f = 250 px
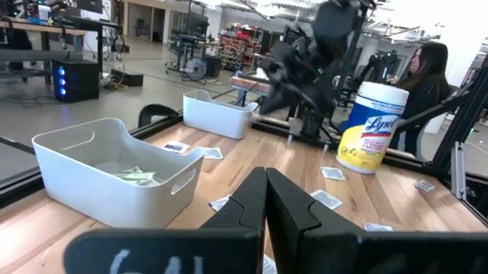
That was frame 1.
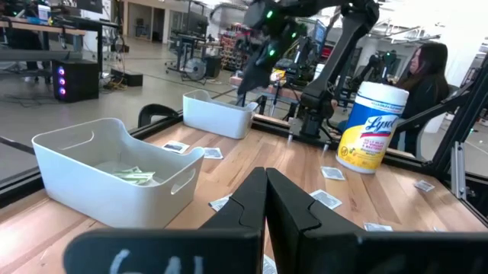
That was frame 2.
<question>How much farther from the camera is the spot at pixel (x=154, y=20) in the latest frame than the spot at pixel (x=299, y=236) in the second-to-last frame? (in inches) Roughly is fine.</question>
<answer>189</answer>
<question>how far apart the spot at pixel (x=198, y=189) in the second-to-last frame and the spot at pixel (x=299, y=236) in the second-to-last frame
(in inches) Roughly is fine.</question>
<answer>15</answer>
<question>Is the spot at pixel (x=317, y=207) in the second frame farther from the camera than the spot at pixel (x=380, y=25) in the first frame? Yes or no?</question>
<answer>No.</answer>
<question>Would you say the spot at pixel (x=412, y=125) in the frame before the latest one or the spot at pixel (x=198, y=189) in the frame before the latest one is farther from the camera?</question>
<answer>spot at pixel (x=412, y=125) in the frame before the latest one</answer>
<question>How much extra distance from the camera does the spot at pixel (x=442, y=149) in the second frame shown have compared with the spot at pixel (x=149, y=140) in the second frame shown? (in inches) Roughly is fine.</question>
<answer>4</answer>
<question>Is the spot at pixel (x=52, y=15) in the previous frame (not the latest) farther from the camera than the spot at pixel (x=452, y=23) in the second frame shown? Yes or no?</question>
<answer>No.</answer>
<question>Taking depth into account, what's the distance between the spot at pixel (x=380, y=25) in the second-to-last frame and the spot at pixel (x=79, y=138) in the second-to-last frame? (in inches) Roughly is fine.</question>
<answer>187</answer>
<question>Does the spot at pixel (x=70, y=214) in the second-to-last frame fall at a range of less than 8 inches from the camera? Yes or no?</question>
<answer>No.</answer>
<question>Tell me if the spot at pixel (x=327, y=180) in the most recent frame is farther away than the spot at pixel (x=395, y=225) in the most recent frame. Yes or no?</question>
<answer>Yes.</answer>
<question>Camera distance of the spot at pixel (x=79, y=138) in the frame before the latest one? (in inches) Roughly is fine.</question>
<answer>15</answer>
